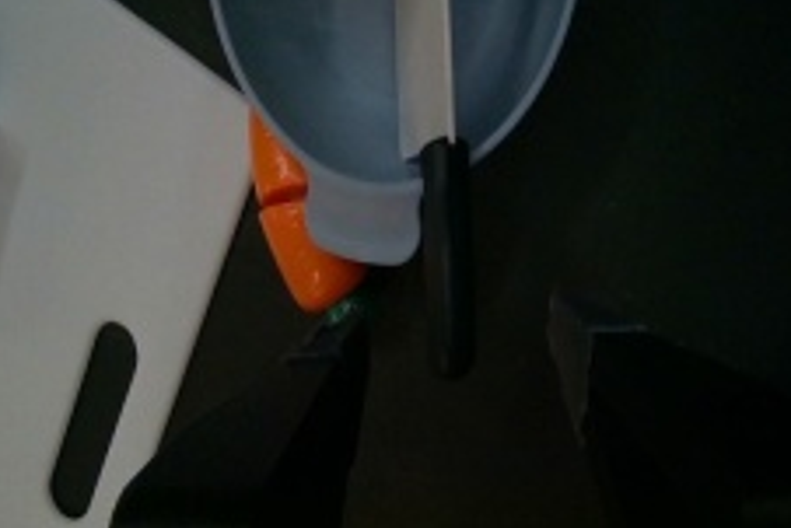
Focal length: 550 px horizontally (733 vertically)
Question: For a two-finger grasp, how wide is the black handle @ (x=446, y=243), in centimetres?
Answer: 1.3 centimetres

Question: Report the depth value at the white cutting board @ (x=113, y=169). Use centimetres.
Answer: 23.9 centimetres

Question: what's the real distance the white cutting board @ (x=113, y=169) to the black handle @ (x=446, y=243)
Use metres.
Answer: 0.166 metres

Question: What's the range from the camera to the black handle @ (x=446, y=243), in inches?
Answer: 6.3 inches

